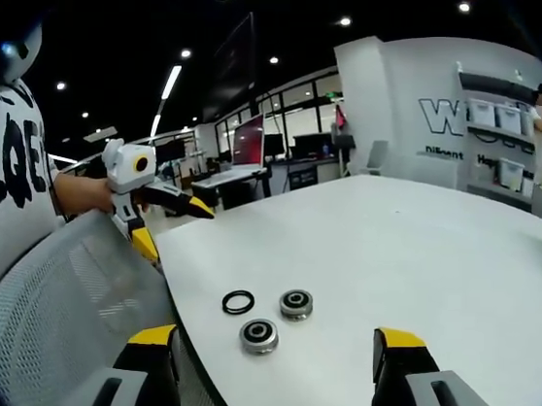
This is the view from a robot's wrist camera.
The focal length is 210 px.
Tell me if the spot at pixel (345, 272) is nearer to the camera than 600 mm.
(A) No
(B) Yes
B
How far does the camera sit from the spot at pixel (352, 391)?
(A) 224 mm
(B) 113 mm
B
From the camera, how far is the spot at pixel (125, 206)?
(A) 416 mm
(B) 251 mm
B
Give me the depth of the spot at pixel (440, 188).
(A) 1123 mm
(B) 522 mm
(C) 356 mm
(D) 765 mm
D
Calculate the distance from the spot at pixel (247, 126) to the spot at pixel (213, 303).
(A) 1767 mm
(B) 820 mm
B
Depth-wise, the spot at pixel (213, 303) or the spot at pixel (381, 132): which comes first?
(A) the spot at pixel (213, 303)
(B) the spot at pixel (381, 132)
A
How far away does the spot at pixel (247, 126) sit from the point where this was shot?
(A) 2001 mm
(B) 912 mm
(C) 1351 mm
B
